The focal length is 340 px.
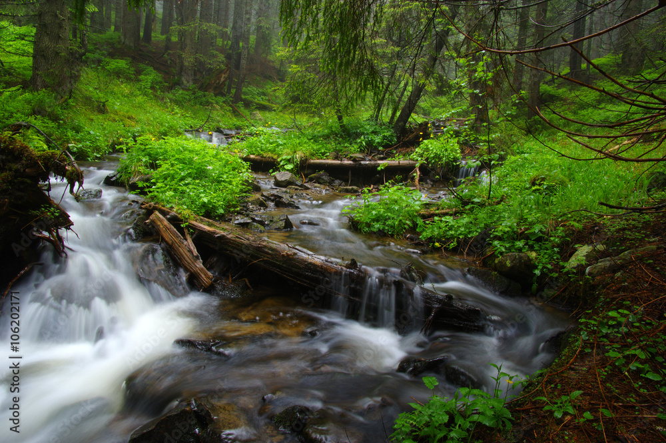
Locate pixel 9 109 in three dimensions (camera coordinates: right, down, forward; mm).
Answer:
(-8153, -2821, 8539)

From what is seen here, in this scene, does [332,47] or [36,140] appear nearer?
[332,47]

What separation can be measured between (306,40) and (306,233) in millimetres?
4149

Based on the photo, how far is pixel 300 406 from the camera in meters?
3.27

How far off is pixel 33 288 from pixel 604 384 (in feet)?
20.5

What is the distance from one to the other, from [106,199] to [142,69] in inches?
681

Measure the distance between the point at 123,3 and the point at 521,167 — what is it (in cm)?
2628

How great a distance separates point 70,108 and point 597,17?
40.3 metres

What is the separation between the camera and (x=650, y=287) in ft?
11.0

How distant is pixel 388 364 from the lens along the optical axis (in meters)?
4.20

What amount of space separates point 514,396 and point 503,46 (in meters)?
3.07

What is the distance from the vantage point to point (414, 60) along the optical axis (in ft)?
12.9

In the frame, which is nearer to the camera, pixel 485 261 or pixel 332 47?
pixel 332 47

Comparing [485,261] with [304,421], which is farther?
[485,261]

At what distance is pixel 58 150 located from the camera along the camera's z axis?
190 inches

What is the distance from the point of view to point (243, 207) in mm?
7965

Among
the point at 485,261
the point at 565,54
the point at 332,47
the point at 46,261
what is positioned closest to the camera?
the point at 332,47

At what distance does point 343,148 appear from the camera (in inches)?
524

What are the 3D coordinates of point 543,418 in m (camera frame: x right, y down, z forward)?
(1.46, 1.36, 2.35)

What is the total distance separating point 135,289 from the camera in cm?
500

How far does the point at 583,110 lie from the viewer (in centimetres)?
1287

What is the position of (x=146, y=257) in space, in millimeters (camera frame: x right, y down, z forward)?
(-2939, 568, 5348)

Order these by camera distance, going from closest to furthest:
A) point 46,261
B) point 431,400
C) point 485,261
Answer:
point 431,400 → point 46,261 → point 485,261
